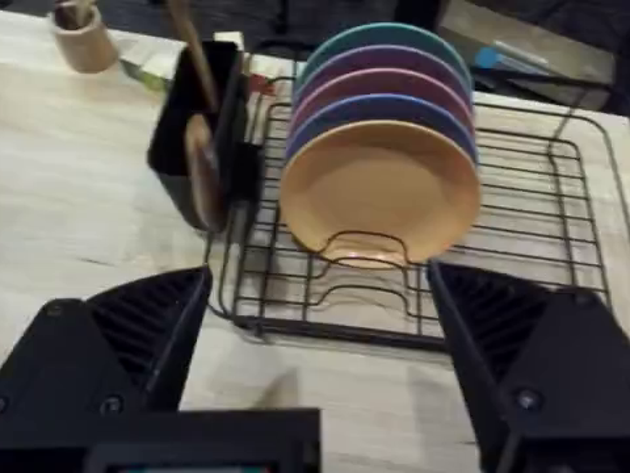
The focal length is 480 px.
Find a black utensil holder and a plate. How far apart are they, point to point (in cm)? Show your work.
Black utensil holder: at (185, 104), depth: about 45.2 cm
Plate: at (378, 181), depth: about 42.9 cm
Difference across the image: about 19.4 cm
Depth difference = 45.2 - 42.9 = 2.3 cm
Total distance = sqrt(difference across the image^2 + depth difference^2) = sqrt(19.4^2 + 2.3^2) = 19.5 cm
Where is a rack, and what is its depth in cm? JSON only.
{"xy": [559, 224], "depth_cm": 54.1}
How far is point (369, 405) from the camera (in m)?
0.434
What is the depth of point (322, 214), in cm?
46.0
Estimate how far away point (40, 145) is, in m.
0.537
